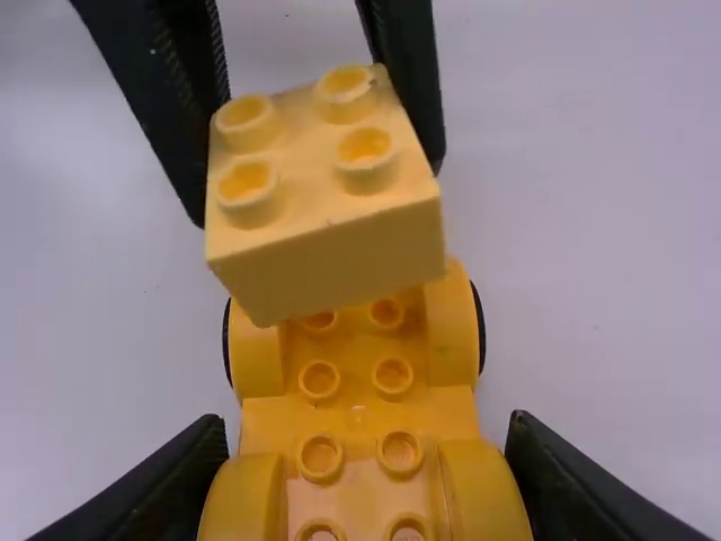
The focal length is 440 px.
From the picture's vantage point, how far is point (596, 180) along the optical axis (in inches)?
6.41

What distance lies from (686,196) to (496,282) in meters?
0.08

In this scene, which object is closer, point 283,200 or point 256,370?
point 283,200

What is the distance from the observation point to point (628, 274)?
0.451 ft

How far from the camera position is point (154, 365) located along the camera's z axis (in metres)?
0.13

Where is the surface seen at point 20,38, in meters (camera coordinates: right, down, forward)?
(-0.214, -0.149, 0.275)

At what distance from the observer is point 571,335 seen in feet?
0.41

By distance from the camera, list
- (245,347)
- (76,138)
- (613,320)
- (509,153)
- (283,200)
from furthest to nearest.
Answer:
(76,138) → (509,153) → (613,320) → (245,347) → (283,200)

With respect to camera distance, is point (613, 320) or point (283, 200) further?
point (613, 320)

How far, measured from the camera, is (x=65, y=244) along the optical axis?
163mm

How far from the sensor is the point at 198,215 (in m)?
0.07

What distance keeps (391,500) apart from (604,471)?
1.42 inches

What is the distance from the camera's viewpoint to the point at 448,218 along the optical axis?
15.7 centimetres

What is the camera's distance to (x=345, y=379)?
0.09 m

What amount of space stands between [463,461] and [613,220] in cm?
11.3

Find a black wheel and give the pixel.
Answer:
[482, 328]

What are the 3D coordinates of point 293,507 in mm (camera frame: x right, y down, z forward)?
(-13, 42, 80)

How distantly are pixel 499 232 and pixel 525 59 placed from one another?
11.8 cm
